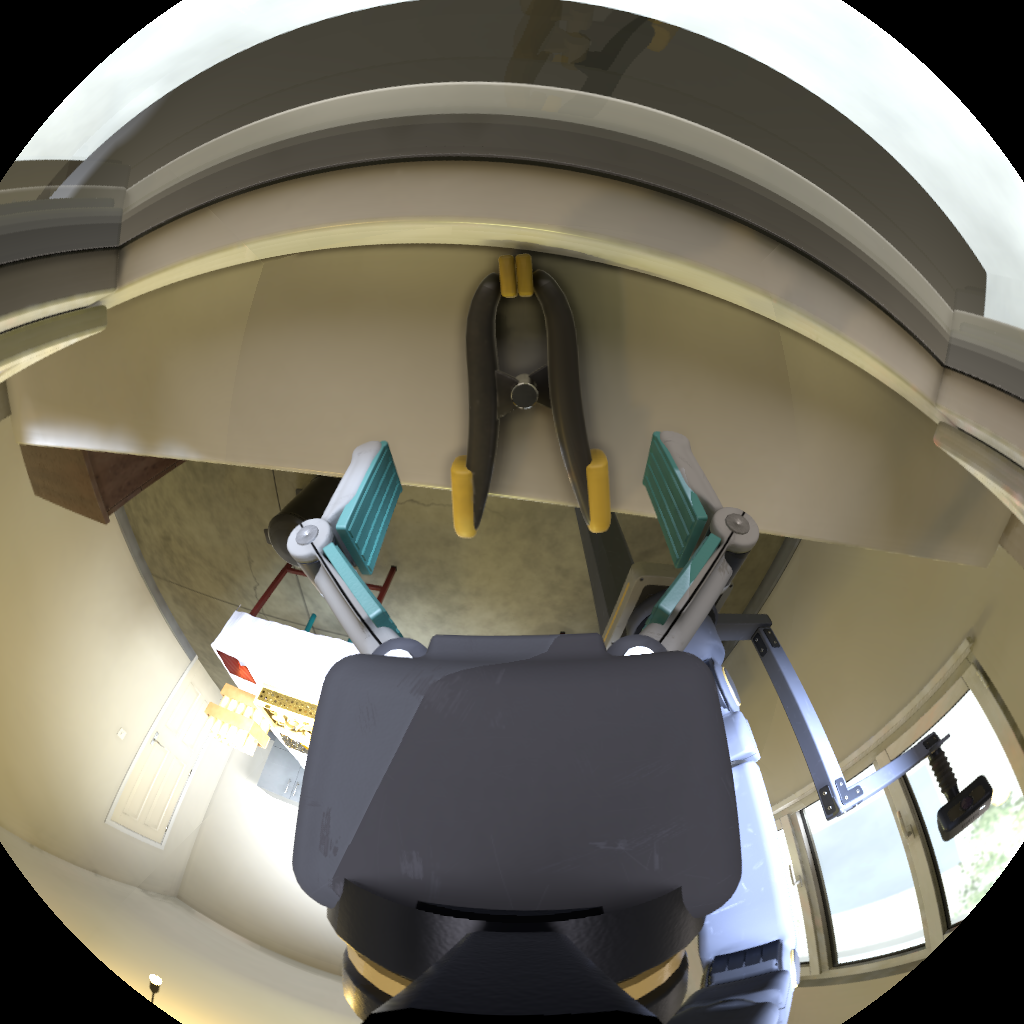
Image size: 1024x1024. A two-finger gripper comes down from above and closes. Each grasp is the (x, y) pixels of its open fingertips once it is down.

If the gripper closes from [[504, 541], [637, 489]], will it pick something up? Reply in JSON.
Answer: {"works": false, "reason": "off_balance"}

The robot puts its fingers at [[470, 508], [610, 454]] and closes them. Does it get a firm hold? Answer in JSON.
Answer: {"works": false, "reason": "finger_hits_object"}

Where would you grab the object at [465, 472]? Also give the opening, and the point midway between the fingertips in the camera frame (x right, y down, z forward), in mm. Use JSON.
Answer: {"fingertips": [[450, 407], [602, 398]], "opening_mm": 82, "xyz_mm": [7, -58, 188]}

